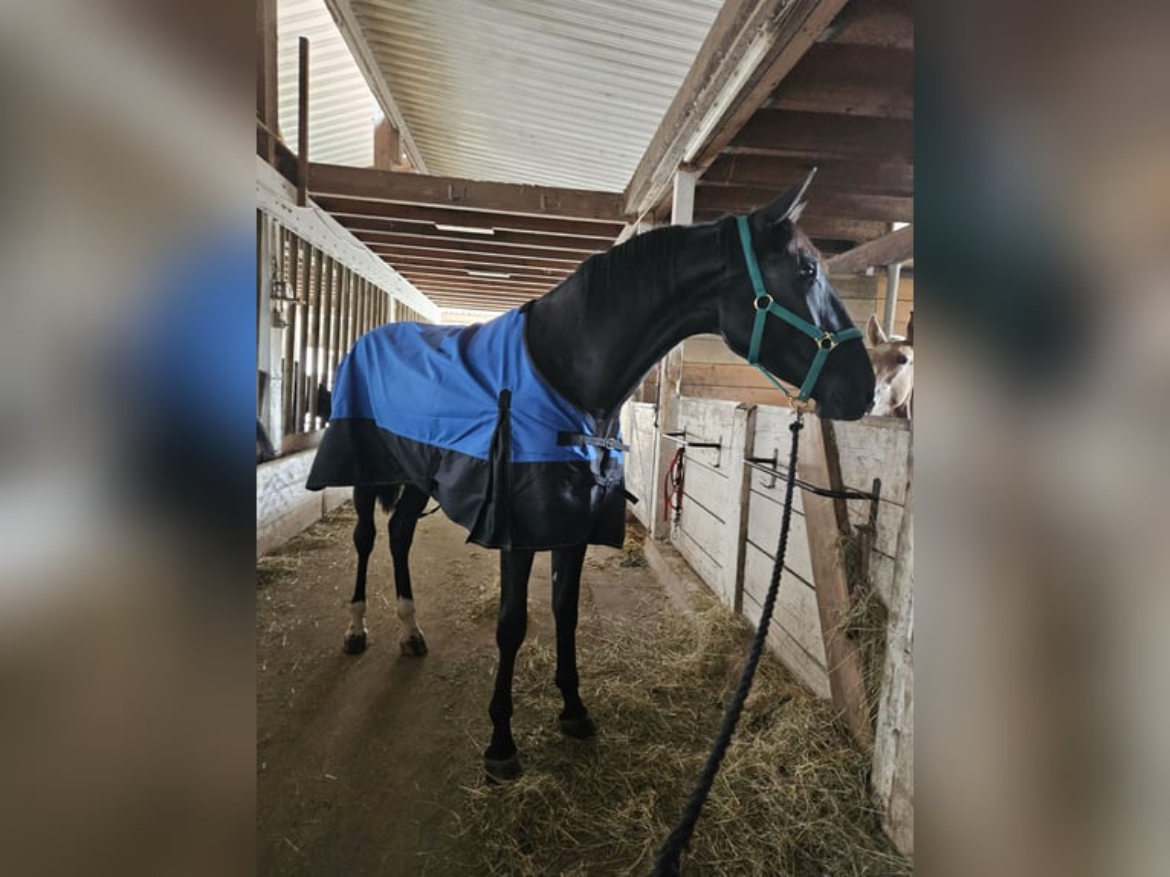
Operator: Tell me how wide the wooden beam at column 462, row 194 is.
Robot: The width across the wooden beam at column 462, row 194 works out to 0.21 m.
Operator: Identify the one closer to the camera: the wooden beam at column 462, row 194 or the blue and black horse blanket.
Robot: Of the two, the wooden beam at column 462, row 194 and the blue and black horse blanket, the one nearest the camera is the blue and black horse blanket.
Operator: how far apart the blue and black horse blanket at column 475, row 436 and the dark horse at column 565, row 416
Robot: Straight-line distance, the blue and black horse blanket at column 475, row 436 to the dark horse at column 565, row 416: 0.34 m.
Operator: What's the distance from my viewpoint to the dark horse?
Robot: The distance from the camera to the dark horse is 2.32 m.
